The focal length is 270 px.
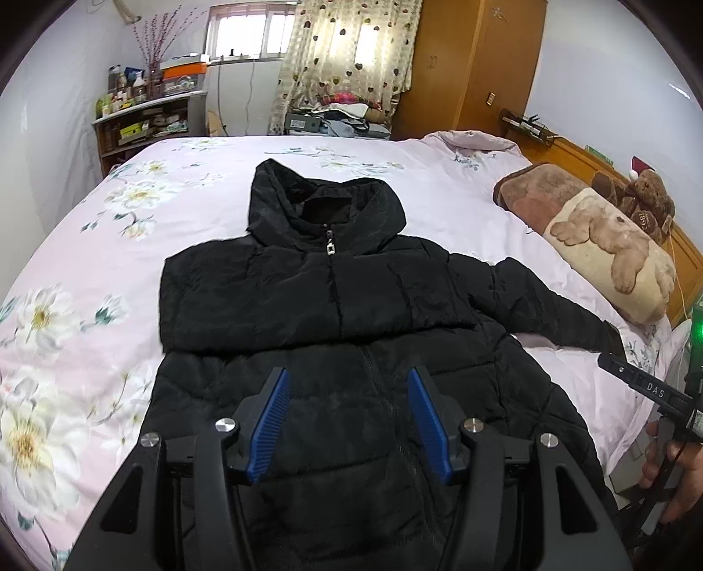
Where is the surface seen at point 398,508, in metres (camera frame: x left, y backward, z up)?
(-0.044, -0.176, -0.174)

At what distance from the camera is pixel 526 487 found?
0.05m

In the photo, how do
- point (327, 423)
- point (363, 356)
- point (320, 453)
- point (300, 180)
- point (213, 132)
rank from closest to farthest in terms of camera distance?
point (320, 453) < point (327, 423) < point (363, 356) < point (300, 180) < point (213, 132)

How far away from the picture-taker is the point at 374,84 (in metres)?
1.51

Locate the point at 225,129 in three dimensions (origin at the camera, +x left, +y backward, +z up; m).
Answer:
(0.901, -1.557, 1.274)

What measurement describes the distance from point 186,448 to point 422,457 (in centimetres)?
21.1

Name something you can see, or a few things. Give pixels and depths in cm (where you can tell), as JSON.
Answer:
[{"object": "pink floral sheet", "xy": [88, 281]}, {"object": "shelf", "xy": [145, 123]}, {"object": "black hooded puffer jacket", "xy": [325, 308], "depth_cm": 30.7}, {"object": "teddy bear", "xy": [646, 202]}, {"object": "wardrobe", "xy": [475, 66]}, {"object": "bear-print blanket roll", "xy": [615, 251]}]

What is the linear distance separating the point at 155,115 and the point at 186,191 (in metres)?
1.38

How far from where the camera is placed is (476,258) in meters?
0.52

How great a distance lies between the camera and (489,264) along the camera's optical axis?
0.52 metres

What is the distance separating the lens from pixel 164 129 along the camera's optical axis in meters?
1.13

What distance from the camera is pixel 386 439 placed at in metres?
0.22

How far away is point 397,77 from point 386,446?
2.17 m

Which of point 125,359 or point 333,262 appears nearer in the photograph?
point 125,359

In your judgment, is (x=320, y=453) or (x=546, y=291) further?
(x=546, y=291)

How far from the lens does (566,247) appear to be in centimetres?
60.8

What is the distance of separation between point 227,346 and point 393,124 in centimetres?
214.7

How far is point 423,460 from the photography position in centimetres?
20.9
